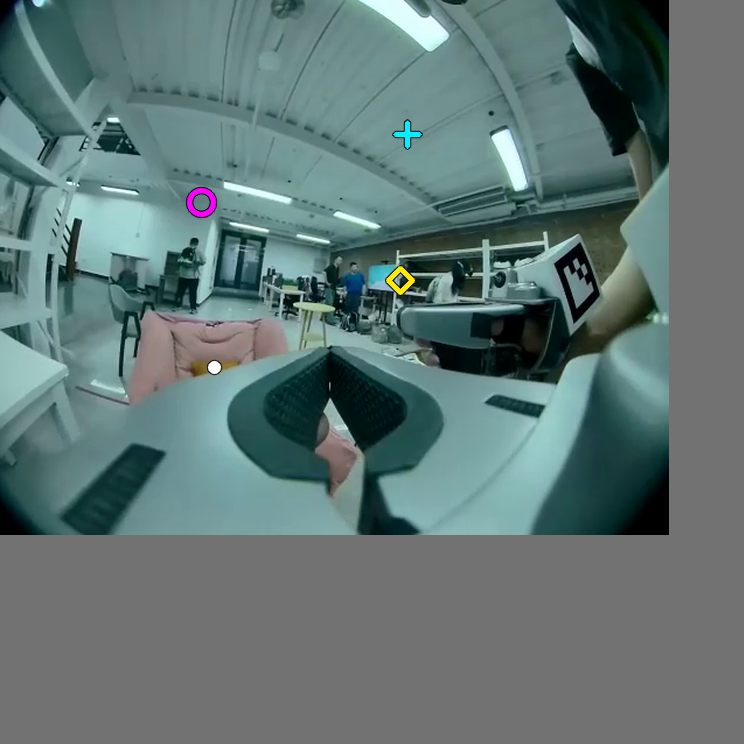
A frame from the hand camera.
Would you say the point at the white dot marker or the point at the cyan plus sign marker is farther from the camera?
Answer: point at the cyan plus sign marker
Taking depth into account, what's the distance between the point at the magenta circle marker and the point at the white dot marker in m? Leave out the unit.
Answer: 5.05
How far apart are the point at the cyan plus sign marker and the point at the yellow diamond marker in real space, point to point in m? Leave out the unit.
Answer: 3.26
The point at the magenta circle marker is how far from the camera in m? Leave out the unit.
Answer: 3.91
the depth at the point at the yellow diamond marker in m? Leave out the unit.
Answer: 4.28
